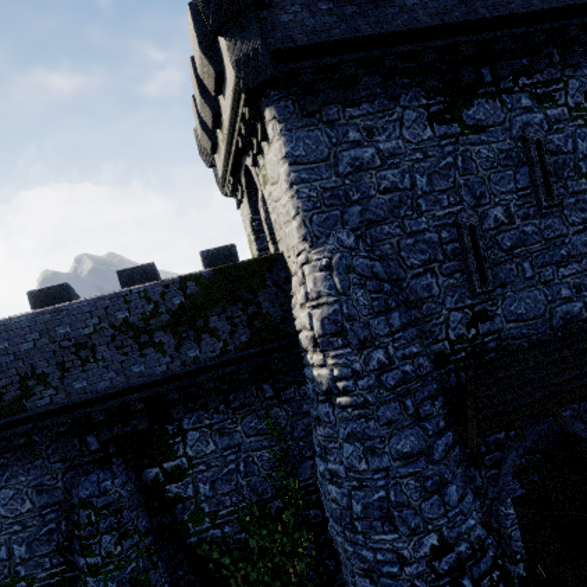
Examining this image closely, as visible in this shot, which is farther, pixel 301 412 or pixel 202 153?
pixel 202 153

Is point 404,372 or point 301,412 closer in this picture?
point 404,372

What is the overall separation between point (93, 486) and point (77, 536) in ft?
4.50

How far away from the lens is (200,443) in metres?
12.6

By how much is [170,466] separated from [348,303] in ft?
23.6

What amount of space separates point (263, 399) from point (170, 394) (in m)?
2.68

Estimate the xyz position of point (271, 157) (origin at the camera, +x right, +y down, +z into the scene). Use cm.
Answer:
(-53, -332, 1116)

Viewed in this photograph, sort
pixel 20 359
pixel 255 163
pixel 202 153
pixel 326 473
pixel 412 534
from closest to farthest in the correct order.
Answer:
pixel 412 534
pixel 326 473
pixel 20 359
pixel 255 163
pixel 202 153

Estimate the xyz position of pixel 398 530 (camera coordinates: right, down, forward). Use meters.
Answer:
(2.29, 5.19, 9.45)

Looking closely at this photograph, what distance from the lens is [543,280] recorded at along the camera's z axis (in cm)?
1142

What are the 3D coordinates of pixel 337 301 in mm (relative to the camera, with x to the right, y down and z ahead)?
(960, 190, 9754)

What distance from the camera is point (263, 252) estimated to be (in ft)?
54.0

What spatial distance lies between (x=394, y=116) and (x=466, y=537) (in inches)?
390

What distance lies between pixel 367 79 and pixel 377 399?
7.37 meters

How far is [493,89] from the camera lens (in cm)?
1125

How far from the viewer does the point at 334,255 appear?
10.1 m

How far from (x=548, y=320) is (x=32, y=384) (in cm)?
1339

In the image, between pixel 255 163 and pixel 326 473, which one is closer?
pixel 326 473

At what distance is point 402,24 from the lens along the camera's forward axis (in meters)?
10.3

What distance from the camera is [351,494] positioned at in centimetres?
991

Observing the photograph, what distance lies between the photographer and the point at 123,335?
1185cm

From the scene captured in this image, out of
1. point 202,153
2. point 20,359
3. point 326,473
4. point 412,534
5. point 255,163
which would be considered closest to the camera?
point 412,534

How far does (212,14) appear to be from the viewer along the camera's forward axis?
9806 mm
